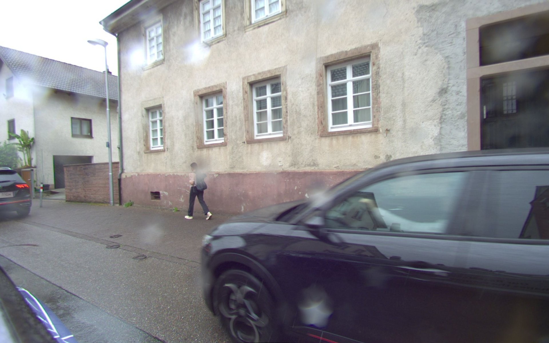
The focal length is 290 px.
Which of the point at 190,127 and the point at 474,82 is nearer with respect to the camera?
the point at 474,82

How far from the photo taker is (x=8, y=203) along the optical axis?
27.6 ft

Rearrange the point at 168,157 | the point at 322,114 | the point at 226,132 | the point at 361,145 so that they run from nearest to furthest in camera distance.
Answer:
the point at 361,145 < the point at 322,114 < the point at 226,132 < the point at 168,157

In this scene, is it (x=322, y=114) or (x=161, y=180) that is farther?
(x=161, y=180)

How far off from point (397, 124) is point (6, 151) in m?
23.7

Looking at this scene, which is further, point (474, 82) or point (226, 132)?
point (226, 132)

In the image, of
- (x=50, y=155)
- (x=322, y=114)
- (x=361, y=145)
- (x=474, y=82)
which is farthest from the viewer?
(x=50, y=155)

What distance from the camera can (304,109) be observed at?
6.54 meters

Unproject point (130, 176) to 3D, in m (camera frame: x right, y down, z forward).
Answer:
(-5.28, 0.23, 10.76)

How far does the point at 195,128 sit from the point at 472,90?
6893 millimetres

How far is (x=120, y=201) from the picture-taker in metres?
11.1

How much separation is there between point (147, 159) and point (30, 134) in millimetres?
13110

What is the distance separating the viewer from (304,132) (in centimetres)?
657

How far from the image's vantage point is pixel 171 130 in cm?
933

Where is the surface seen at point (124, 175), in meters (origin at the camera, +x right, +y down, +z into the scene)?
(-5.63, 0.19, 11.02)

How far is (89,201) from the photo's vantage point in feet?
41.0

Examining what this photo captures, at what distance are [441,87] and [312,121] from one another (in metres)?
2.53

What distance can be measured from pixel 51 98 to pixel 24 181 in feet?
40.5

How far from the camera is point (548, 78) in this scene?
5.58m

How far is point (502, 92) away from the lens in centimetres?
603

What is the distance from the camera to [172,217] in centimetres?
879

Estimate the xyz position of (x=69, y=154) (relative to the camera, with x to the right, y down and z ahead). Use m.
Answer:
(-13.40, -1.01, 19.03)

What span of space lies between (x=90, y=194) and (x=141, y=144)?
4.17 m
